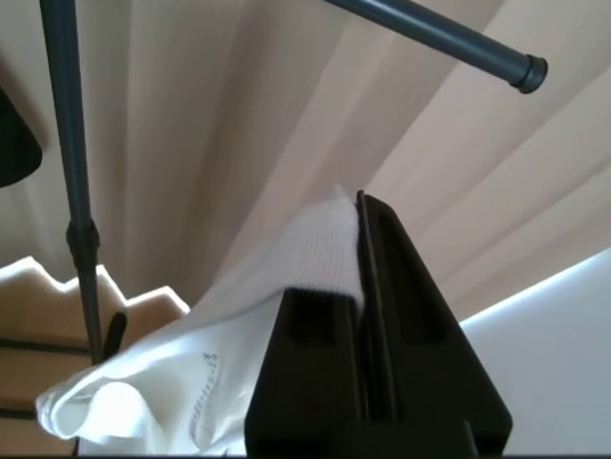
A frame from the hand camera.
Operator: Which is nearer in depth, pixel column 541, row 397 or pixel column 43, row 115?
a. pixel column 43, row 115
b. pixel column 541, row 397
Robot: a.
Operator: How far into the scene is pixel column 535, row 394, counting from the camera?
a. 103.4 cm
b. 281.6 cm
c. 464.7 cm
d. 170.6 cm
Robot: a.
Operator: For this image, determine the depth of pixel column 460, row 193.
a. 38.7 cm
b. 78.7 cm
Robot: b.
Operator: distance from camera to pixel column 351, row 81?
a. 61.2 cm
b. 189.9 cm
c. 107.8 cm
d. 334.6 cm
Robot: a.
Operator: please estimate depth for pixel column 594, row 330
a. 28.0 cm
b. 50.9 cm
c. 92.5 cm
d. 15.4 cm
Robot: c.
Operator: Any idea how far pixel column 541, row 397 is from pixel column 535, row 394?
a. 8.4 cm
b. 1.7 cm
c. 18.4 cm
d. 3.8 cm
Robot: b.
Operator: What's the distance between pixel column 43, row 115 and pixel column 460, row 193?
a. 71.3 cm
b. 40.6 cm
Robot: a.
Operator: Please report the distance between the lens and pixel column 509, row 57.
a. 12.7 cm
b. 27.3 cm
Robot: b.
